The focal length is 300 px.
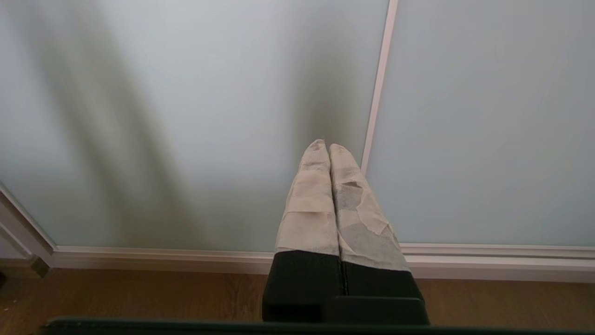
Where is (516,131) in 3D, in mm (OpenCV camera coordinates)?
(405, -68, 552)

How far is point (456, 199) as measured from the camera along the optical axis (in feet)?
2.192

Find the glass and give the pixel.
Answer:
(185, 116)

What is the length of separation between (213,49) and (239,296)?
654mm

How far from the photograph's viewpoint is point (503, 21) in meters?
0.437

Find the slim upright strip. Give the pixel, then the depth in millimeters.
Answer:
(379, 83), 503 millimeters

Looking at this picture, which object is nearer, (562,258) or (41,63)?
(41,63)

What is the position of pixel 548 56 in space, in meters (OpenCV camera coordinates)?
(0.393, -0.177, 0.466)

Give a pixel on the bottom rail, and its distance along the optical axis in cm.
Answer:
[162, 258], 82.8 cm

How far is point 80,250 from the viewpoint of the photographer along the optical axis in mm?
818

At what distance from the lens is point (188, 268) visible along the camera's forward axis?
34.39 inches

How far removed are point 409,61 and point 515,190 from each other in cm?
40.2

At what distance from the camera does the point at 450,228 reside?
0.733m

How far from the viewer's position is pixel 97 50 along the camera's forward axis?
48.3 centimetres

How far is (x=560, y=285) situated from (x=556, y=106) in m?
0.614

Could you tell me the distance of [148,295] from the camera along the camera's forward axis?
0.825 meters

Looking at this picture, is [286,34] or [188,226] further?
[188,226]

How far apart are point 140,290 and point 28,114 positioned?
528 mm

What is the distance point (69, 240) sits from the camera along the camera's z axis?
31.96 inches
